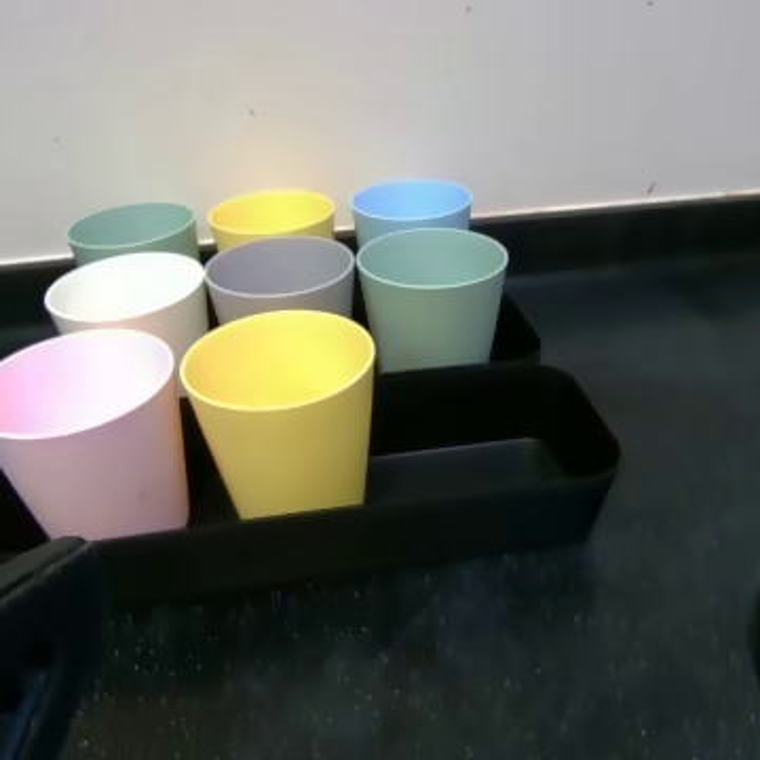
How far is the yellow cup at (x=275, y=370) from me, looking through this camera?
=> 29.6 centimetres
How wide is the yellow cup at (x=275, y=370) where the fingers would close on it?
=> 6.3 centimetres
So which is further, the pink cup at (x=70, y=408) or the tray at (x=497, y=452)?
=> the tray
